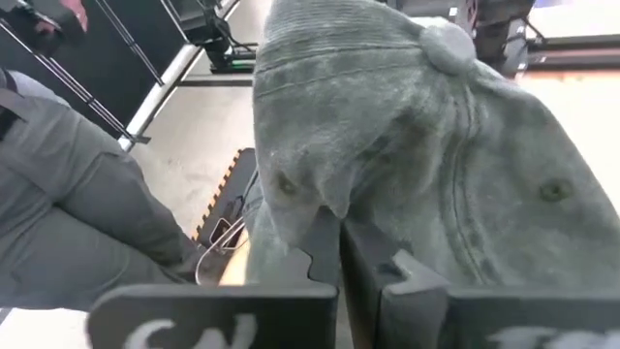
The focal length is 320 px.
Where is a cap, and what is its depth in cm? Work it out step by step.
Pixel: (437, 166)
Edge pixels: (255, 140), (574, 145)
Size in pixels = √((574 - 255)² + (145 - 140)²) = 319 px
Real size ≈ 10.9 cm
Depth = focal length · real size / size in pixels = 320 · 10.9 / 319 = 10.9 cm
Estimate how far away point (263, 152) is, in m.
0.108
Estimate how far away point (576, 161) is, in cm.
10.6
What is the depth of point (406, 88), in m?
0.100
